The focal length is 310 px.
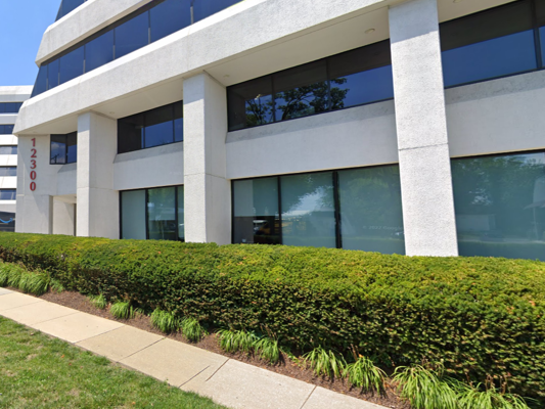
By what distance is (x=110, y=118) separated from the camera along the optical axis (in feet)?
40.5

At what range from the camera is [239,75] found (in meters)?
9.63

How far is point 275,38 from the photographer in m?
8.02

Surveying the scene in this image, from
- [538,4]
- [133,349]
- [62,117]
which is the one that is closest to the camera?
[133,349]

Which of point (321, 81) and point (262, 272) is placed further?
point (321, 81)

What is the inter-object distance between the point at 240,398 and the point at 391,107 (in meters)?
7.14

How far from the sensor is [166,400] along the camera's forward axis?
330 cm

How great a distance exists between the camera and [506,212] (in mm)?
7158

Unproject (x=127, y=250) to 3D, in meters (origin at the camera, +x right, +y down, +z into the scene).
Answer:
(-3.30, 1.02, 6.62)

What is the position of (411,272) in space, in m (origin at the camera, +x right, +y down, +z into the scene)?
(1.80, 0.90, 4.36)

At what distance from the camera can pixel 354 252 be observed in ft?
18.4

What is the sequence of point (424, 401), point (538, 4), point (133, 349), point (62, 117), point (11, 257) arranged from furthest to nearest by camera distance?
point (62, 117) → point (11, 257) → point (538, 4) → point (133, 349) → point (424, 401)

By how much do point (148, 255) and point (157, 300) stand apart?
100 cm

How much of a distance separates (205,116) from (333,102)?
12.2 ft

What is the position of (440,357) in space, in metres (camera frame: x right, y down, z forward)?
(1.78, 1.66, 3.61)

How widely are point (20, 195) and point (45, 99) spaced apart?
196 inches

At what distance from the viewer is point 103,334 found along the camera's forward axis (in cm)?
504

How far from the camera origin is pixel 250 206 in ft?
31.6

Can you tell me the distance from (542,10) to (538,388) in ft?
25.2

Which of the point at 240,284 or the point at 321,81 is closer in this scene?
the point at 240,284

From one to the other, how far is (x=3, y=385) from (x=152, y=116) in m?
10.4

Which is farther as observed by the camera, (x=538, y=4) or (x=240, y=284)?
(x=538, y=4)

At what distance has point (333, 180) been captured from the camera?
8557 millimetres
